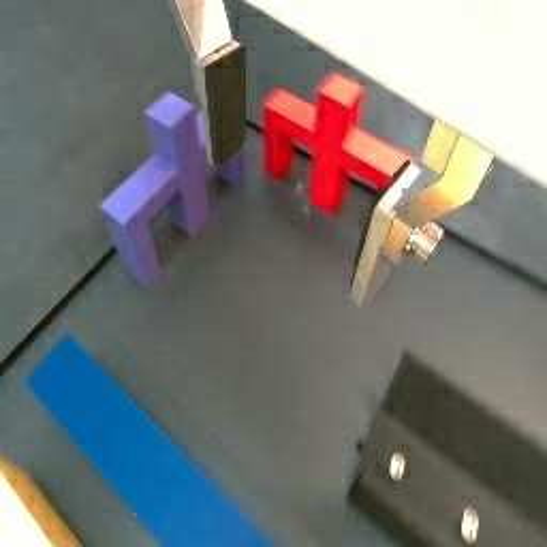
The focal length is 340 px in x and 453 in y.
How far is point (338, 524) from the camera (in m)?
0.228
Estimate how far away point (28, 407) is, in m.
0.268
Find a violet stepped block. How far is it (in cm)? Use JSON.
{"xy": [159, 193], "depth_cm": 29.0}
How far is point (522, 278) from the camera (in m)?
0.323
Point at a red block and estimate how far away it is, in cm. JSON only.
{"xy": [323, 139], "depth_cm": 32.0}
